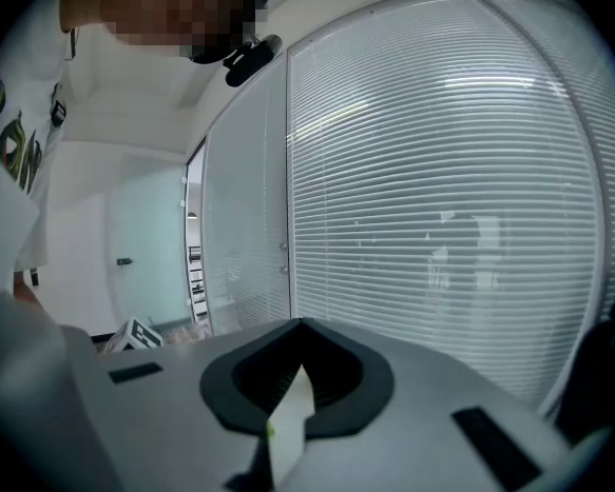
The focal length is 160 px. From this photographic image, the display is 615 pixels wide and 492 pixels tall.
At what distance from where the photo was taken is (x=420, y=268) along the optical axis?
1.226 feet

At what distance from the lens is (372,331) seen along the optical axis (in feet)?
1.510

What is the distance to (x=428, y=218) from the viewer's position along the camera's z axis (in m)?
0.353

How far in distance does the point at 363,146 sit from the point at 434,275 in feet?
1.426

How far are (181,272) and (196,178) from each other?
4.471ft

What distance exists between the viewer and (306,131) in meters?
0.564

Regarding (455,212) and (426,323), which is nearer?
(455,212)

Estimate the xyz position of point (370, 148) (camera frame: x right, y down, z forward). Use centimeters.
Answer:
(19.6, -30.4, 42.6)

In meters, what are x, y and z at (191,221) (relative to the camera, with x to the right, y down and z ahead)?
(-1.697, -0.345, 2.029)

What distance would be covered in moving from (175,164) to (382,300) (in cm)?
277.8

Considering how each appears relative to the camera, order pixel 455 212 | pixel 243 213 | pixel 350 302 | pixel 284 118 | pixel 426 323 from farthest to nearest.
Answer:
pixel 243 213, pixel 284 118, pixel 350 302, pixel 426 323, pixel 455 212

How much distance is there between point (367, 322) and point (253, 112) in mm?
1239

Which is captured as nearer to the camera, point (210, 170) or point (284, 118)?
point (284, 118)

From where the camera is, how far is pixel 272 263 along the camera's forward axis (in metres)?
0.722

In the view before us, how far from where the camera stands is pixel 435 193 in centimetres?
33.5

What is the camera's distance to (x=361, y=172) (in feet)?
1.488

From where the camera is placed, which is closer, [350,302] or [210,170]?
[350,302]

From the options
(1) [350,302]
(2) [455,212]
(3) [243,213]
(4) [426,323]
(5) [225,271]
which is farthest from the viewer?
(5) [225,271]

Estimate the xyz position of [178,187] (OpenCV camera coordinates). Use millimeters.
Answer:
(-1806, -813, 1805)

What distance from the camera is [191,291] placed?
1987 mm

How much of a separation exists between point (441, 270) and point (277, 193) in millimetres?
656

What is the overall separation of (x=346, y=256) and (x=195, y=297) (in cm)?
254.6

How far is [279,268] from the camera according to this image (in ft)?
2.294
